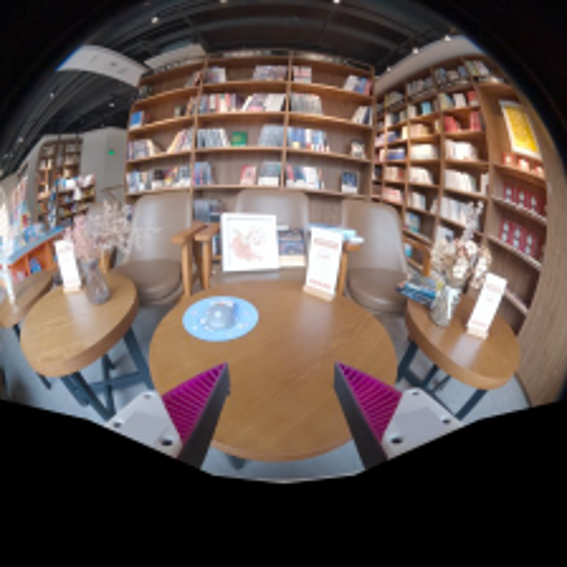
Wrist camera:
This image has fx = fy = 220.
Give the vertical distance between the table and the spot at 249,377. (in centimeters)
0.0 cm
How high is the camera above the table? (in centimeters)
34.4 cm
